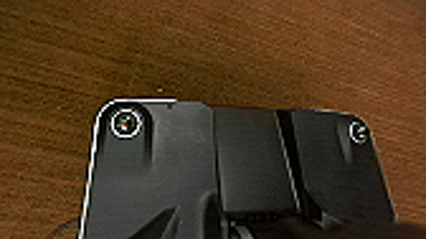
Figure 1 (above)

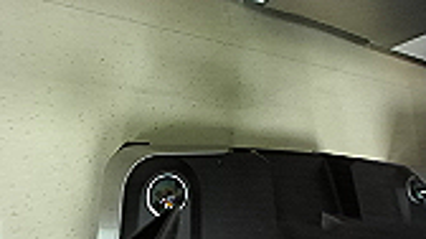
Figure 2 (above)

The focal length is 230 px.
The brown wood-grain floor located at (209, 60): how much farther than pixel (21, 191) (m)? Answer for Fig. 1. Approx. 0.216 meters.
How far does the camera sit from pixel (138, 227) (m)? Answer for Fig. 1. Approx. 0.390 meters.
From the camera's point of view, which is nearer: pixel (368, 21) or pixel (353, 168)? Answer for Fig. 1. Pixel (353, 168).
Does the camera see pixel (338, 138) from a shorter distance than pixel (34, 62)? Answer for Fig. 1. Yes.
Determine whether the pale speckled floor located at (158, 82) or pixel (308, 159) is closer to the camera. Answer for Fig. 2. Pixel (308, 159).
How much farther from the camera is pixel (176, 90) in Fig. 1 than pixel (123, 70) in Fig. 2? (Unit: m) 0.169 meters.
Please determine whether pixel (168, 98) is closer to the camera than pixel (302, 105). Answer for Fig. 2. Yes.
